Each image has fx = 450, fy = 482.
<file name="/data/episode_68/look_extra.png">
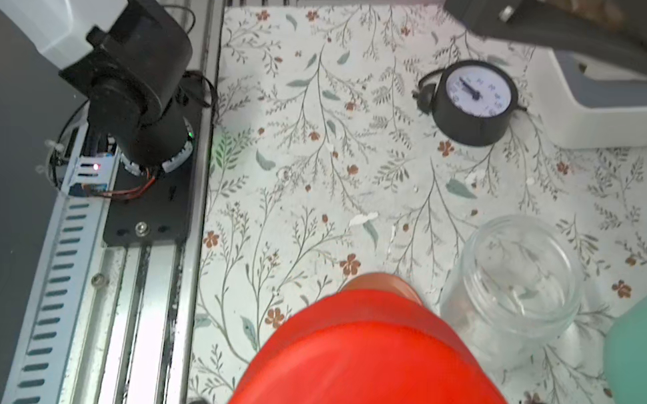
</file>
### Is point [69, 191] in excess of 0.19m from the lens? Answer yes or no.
Yes.

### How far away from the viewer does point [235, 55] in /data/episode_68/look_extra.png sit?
Depth: 0.549m.

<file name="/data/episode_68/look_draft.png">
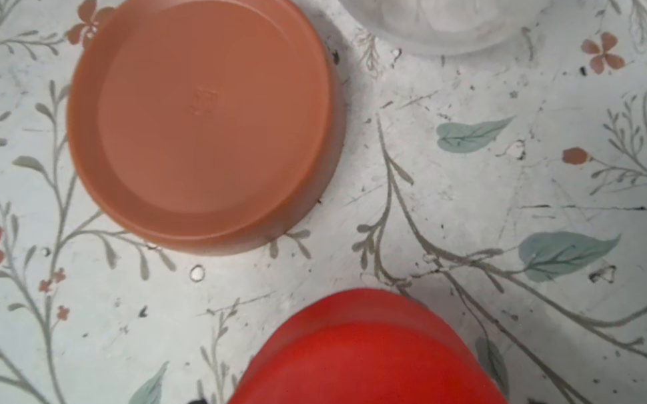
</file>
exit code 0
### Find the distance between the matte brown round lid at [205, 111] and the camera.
About 0.138m from the camera.

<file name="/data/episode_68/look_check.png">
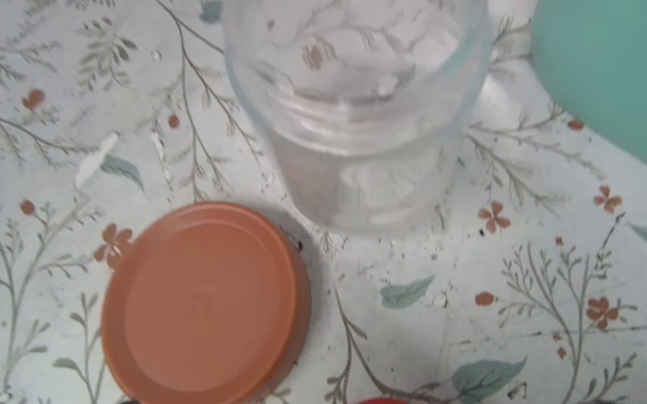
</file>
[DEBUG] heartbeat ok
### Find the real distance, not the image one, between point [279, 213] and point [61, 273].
0.103m

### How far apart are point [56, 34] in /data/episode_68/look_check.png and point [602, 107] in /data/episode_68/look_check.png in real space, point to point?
The distance is about 0.299m.

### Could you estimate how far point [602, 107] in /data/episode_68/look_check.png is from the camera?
It's about 0.193m away.

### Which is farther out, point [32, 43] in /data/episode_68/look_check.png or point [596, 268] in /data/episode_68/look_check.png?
Point [32, 43] in /data/episode_68/look_check.png is deeper.

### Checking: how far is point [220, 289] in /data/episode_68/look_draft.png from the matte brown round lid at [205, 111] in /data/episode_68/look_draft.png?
About 0.053m.

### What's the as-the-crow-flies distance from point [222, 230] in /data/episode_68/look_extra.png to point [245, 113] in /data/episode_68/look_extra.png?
roughly 0.135m

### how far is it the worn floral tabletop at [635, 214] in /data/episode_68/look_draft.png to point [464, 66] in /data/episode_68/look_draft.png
The distance is about 0.072m.

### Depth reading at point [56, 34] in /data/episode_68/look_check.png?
Its depth is about 0.274m.

